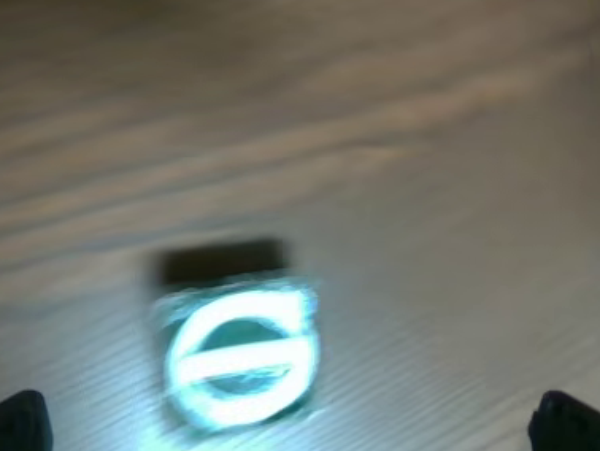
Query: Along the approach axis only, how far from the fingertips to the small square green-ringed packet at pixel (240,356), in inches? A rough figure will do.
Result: 5 in more.
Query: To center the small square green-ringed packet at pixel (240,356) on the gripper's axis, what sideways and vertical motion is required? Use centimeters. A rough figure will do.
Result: You'd move 2 cm left and 8 cm down.
